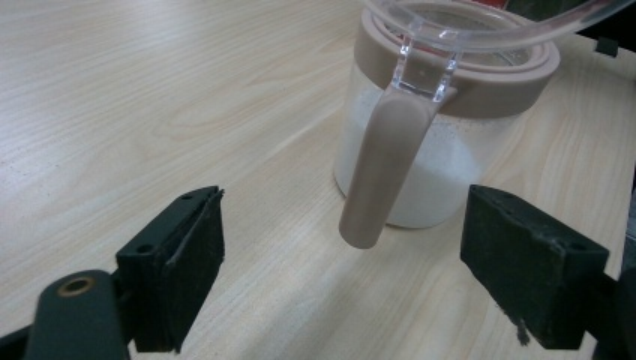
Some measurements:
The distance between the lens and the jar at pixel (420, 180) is 148 millimeters.
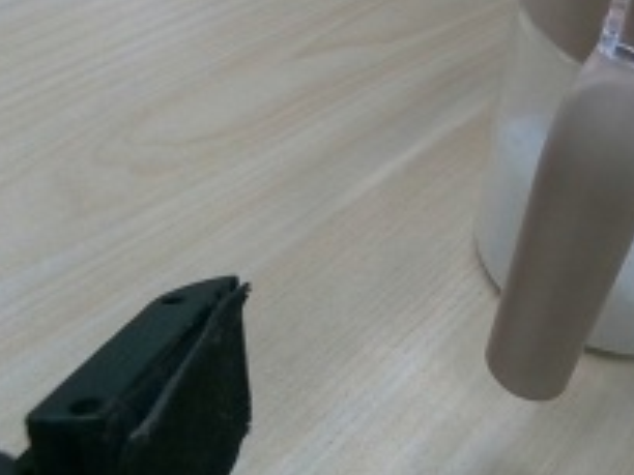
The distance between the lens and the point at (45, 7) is 284 millimeters.
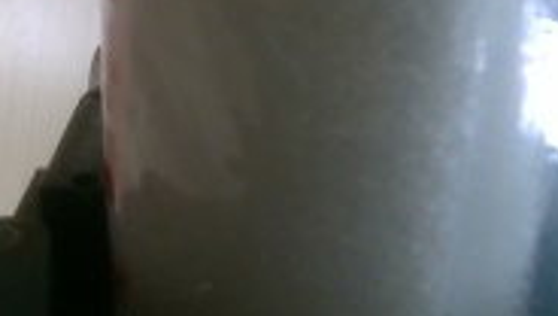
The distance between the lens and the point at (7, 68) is 330 millimeters.
